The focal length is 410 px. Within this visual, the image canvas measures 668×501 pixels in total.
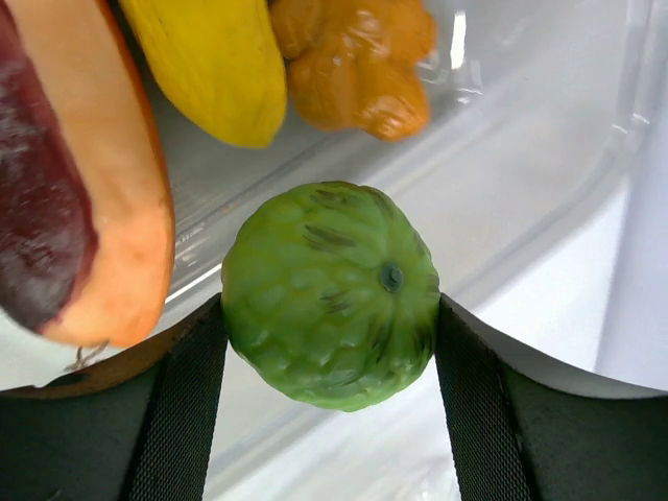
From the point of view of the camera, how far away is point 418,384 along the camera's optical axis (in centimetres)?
39.4

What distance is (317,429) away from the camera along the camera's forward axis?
0.36 metres

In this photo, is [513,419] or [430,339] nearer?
[513,419]

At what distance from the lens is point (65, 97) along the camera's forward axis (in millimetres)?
131

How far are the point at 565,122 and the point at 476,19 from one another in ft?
0.41

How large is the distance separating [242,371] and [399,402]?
18.4 cm

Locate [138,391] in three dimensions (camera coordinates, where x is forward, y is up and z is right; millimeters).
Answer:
(75, -25, -37)

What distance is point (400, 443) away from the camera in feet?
1.46

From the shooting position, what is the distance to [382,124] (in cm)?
19.4

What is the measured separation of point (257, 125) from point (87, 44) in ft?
0.19

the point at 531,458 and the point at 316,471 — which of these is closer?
the point at 531,458

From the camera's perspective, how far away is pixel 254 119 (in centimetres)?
14.5

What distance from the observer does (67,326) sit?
0.17 metres

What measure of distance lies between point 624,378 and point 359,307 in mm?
641

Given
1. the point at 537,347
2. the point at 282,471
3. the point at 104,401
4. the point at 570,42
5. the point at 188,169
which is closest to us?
the point at 104,401

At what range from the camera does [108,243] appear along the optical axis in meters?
0.16

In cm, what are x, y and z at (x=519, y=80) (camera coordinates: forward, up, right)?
(25.5, 10.9, 11.4)

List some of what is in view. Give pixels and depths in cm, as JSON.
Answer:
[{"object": "orange-red slice", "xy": [84, 198], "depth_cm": 15.0}, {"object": "green round fruit", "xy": [331, 291], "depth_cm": 11.3}]
